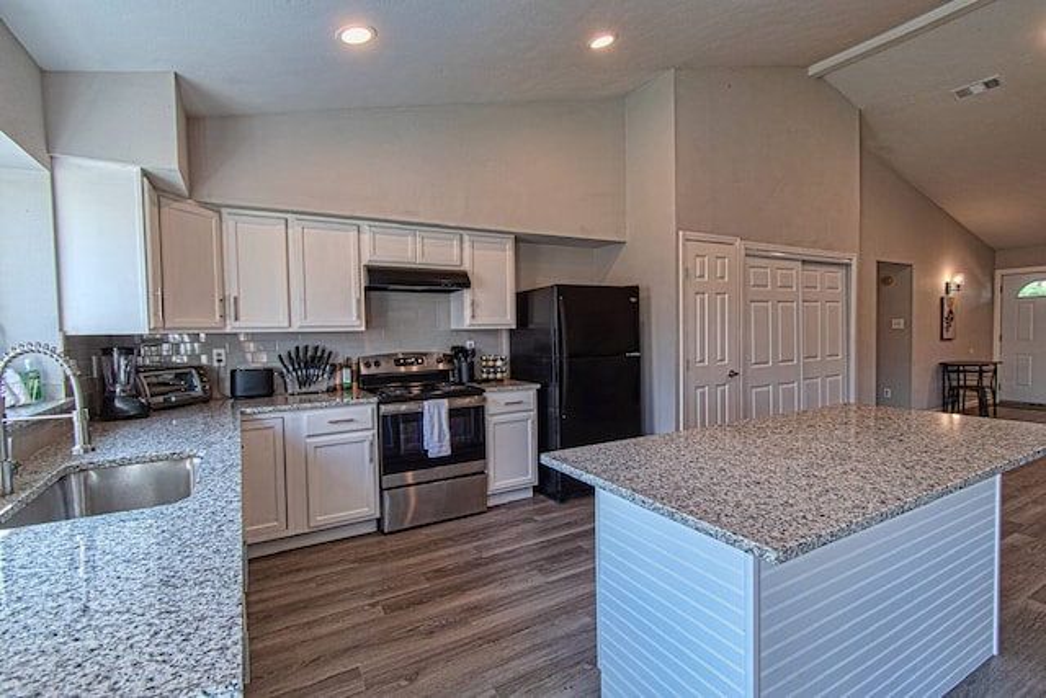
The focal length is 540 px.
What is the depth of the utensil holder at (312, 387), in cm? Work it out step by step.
Edges: (284, 382), (333, 383)
Physical size ≈ 34.0 cm
Size in the image = √((333 - 284)² + (383 - 382)²) = 49 px
Depth = focal length · physical size / size in the image = 540 · 34.0 / 49 = 374.7 cm
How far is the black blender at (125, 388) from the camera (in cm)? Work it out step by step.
Edges: (124, 346), (124, 419)
Physical size ≈ 38.8 cm
Size in the image = 419 - 346 = 73 px
Depth = focal length · physical size / size in the image = 540 · 38.8 / 73 = 287.0 cm
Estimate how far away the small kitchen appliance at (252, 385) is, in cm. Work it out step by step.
Edges: (229, 383), (274, 383)
Physical size ≈ 28.9 cm
Size in the image = 274 - 229 = 45 px
Depth = focal length · physical size / size in the image = 540 · 28.9 / 45 = 346.8 cm
